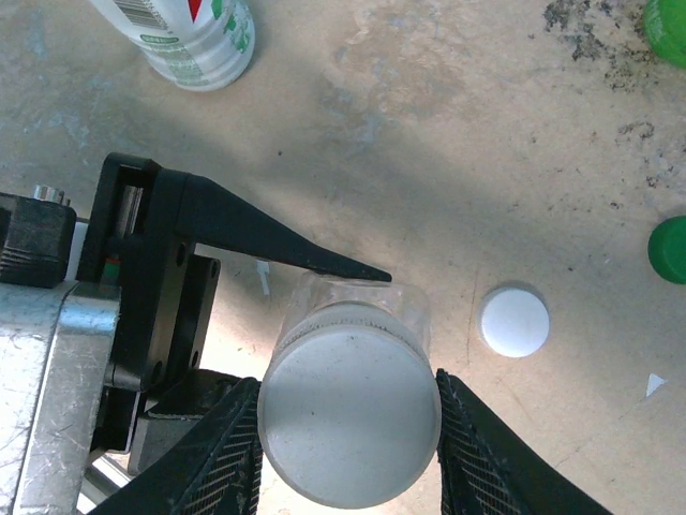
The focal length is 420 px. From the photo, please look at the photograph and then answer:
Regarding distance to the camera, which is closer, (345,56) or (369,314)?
(369,314)

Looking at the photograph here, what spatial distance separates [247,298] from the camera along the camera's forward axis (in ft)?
0.84

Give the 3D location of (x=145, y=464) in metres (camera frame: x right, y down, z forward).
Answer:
(-0.060, 0.064, 0.127)

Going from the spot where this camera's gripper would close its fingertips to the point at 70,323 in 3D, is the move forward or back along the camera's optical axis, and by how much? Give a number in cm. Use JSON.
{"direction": "back", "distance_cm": 2.4}

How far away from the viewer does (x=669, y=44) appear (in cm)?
23.7

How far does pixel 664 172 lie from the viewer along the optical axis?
0.819 ft

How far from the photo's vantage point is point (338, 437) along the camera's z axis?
0.284 feet

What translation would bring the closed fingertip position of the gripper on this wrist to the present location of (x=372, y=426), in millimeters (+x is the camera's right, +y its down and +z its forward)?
(5, 3, -10)

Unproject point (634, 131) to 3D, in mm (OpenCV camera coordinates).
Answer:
(176, -75, 252)

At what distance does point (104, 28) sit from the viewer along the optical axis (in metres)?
0.27

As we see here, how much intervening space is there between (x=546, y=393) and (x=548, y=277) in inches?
2.70

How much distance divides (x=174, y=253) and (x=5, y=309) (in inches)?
2.69

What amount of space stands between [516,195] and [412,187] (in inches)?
2.47

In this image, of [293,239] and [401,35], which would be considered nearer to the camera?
[293,239]

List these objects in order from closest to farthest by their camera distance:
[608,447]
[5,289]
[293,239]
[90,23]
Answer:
[5,289] → [293,239] → [608,447] → [90,23]

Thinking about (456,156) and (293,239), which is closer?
(293,239)

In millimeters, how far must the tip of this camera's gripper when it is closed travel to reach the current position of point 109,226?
94

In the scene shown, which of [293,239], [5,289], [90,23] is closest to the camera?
[5,289]

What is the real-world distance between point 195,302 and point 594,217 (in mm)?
229

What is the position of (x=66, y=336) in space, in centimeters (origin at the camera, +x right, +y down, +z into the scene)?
(-4.7, 1.4, 7.2)

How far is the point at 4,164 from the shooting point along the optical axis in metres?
0.27

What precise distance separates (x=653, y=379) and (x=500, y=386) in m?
0.09

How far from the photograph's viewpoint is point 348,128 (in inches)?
10.23

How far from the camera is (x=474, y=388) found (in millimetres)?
249

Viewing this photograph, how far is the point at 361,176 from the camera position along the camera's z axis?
25.8 cm

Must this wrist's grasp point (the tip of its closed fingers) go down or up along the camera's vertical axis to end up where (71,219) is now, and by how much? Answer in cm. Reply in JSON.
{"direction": "up", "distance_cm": 3.9}

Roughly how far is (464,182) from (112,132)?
22.5cm
